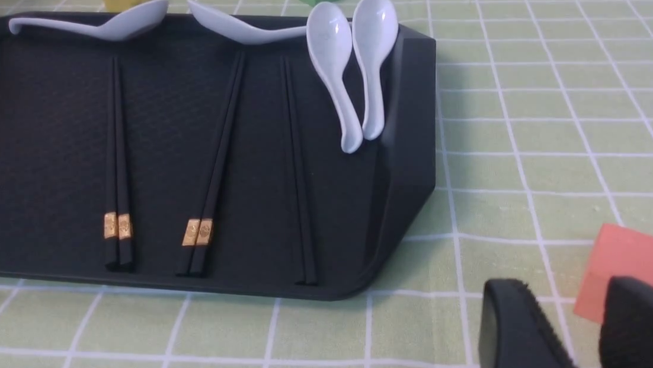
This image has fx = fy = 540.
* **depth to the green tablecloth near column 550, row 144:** 381 mm
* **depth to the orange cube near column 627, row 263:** 259 mm
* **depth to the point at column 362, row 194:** 346 mm
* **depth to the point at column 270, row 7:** 570 mm
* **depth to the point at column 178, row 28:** 532 mm
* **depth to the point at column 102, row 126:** 426 mm
